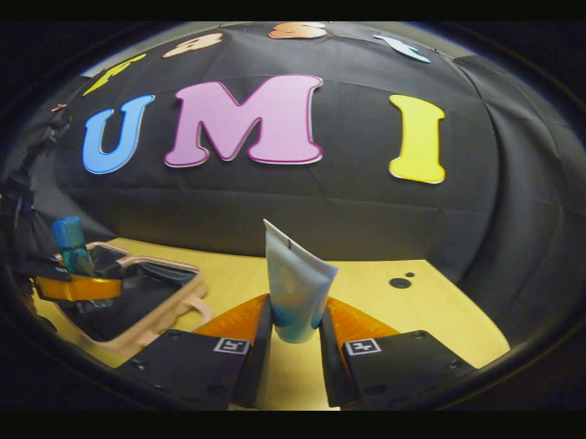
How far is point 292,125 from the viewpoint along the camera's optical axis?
0.403m

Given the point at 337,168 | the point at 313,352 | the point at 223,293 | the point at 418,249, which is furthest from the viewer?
the point at 418,249

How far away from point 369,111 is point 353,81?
0.107 meters

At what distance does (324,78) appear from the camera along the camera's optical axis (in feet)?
1.231

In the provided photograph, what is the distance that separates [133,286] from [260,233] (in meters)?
0.346

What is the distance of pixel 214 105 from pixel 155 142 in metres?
0.195

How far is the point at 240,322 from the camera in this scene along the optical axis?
0.306ft

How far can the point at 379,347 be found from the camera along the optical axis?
0.201 feet

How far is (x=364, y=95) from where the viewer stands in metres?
0.383

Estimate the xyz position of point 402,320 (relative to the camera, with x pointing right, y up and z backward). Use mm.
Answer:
(197, -206, -285)

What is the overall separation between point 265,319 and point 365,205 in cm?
41.4

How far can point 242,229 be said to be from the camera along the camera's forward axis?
0.492m

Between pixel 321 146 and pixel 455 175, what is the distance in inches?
15.68

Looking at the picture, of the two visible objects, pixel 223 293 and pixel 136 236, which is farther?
pixel 136 236

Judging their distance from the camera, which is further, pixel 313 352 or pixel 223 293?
pixel 223 293

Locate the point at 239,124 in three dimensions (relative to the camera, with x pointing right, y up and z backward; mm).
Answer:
(-121, 245, -403)

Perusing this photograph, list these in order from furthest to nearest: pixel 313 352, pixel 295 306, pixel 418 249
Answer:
pixel 418 249 → pixel 313 352 → pixel 295 306

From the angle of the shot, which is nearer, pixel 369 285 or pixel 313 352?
pixel 313 352

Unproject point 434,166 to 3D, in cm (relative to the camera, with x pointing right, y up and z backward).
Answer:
(36.5, 15.8, -41.7)

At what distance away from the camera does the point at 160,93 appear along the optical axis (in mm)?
386

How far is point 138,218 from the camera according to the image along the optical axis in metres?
0.493

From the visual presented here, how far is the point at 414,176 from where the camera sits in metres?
0.427

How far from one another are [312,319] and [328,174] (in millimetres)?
381
